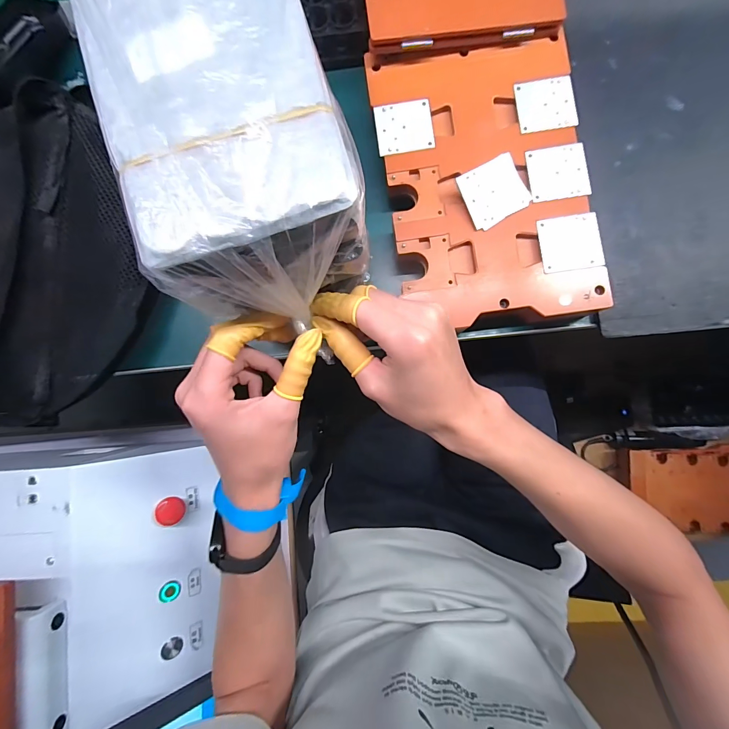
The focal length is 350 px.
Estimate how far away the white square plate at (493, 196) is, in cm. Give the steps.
Opposite edges: (466, 207), (521, 178)
True size ≈ 5.0 cm
Size in pixels = sqrt((521 - 466)^2 + (207 - 178)^2) = 62 px
Distance from the camera = focal length * true size / size in pixels = 350 * 5.0 / 62 = 28.2 cm
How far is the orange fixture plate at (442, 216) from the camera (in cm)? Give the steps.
Opposite edges: (497, 47), (545, 317)
True size ≈ 22.8 cm
Size in pixels = sqrt((545 - 497)^2 + (317 - 47)^2) = 274 px
Distance from the camera = focal length * true size / size in pixels = 350 * 22.8 / 274 = 29.1 cm
